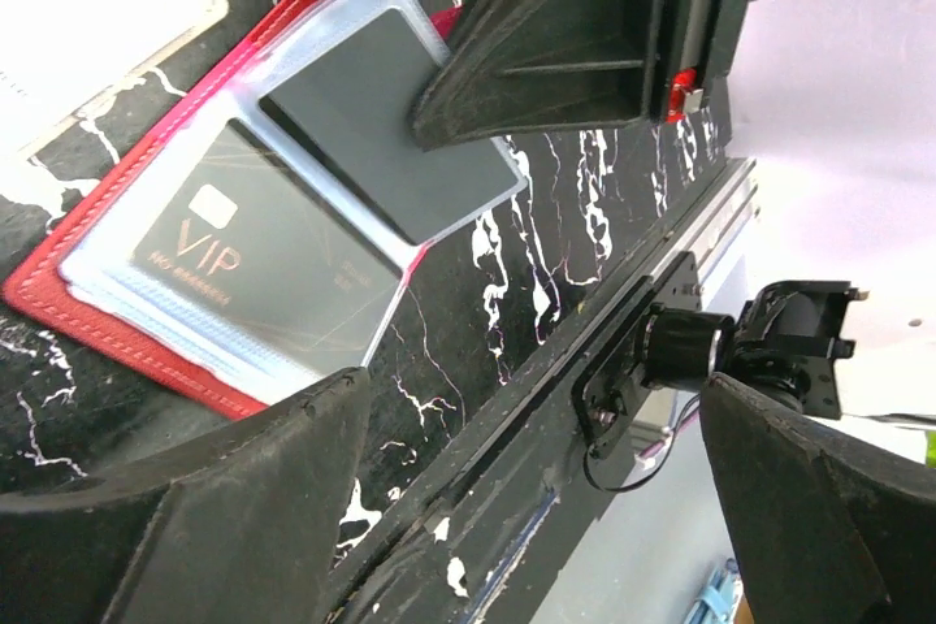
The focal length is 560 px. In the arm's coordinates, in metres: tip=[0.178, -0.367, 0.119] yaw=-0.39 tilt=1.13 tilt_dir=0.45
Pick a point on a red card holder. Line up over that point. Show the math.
Red card holder: pixel (35, 291)
Where the gripper would land: (327, 345)
Error right in the image: about -0.076 m
Error up in the image: about 0.025 m
Image right, in the arm's axes = (cos(yaw), sin(yaw)) = (cos(-0.39), sin(-0.39)) = (0.925, -0.380)
Image up, in the arm's axes = (-sin(yaw), cos(yaw)) = (0.380, 0.925)
Move = error right * image right + error up * image up = -0.076 * (0.925, -0.380) + 0.025 * (0.380, 0.925) = (-0.061, 0.052) m
Target = tip + move = (0.178, -0.367) + (-0.061, 0.052) = (0.117, -0.315) m
Length of the move = sqrt((-0.061)^2 + 0.052^2) = 0.080 m
Lined up before moving (within 0.02 m)? 0.080 >= 0.02, so no
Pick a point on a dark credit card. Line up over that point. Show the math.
Dark credit card: pixel (250, 246)
Where the gripper would land: (327, 345)
Error right in the image: about -0.026 m
Error up in the image: about 0.036 m
Image right, in the arm's axes = (cos(yaw), sin(yaw)) = (cos(-0.39), sin(-0.39)) = (0.925, -0.380)
Image up, in the arm's axes = (-sin(yaw), cos(yaw)) = (0.380, 0.925)
Move = error right * image right + error up * image up = -0.026 * (0.925, -0.380) + 0.036 * (0.380, 0.925) = (-0.010, 0.043) m
Target = tip + move = (0.178, -0.367) + (-0.010, 0.043) = (0.168, -0.324) m
Length of the move = sqrt((-0.010)^2 + 0.043^2) = 0.044 m
Lined up before moving (within 0.02 m)? 0.044 >= 0.02, so no
